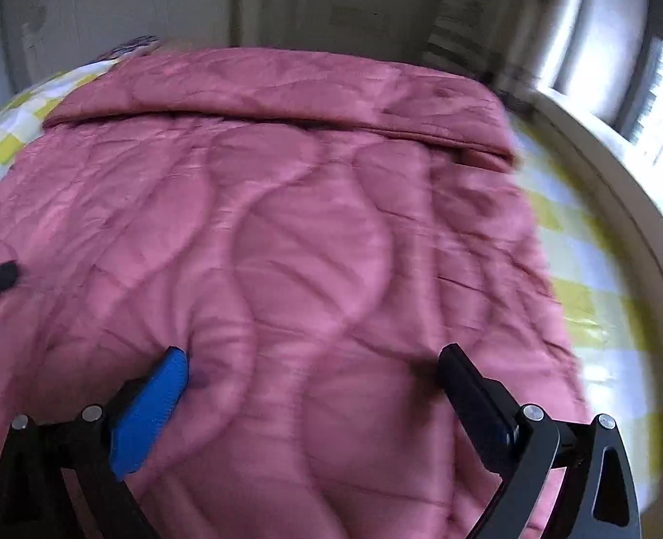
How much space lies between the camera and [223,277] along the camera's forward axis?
0.131 metres

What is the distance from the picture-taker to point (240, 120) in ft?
0.733

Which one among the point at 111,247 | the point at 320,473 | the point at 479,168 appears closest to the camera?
the point at 320,473

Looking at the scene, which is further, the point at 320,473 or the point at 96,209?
the point at 96,209

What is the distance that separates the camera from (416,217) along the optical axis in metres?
0.167

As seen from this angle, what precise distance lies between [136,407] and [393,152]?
0.214m

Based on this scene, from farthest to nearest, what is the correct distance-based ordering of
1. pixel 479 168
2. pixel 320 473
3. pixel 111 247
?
pixel 479 168 > pixel 111 247 > pixel 320 473

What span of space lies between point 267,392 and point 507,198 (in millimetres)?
183

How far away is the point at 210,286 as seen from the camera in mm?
128

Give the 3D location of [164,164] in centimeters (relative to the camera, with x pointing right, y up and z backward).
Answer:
(-11.6, 7.4, -18.0)

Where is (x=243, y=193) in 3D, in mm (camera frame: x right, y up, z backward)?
(-51, 44, -166)

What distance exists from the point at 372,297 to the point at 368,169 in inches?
3.86

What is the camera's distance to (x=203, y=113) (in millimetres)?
224

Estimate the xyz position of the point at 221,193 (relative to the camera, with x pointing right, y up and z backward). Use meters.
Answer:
(-0.064, 0.045, -0.165)

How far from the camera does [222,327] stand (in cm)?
11.6

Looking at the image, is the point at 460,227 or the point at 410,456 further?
the point at 460,227

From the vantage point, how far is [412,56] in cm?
91.4

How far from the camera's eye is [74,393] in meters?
0.087

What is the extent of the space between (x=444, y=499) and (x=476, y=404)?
42 mm

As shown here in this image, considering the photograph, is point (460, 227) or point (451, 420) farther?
point (460, 227)

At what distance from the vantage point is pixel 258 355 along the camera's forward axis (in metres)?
0.111

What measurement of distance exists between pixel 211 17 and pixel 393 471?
1.390 meters

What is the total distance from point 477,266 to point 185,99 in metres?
0.252
